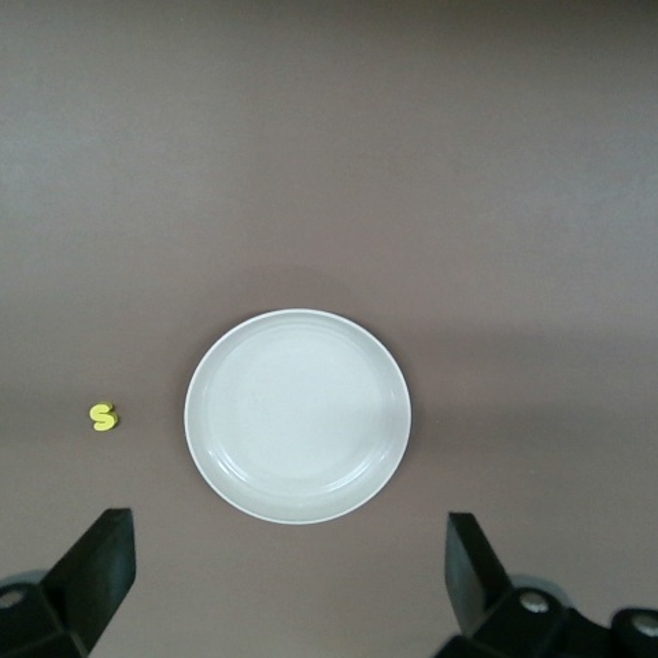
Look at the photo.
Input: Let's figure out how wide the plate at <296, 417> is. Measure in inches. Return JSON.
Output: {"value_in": 7.8}
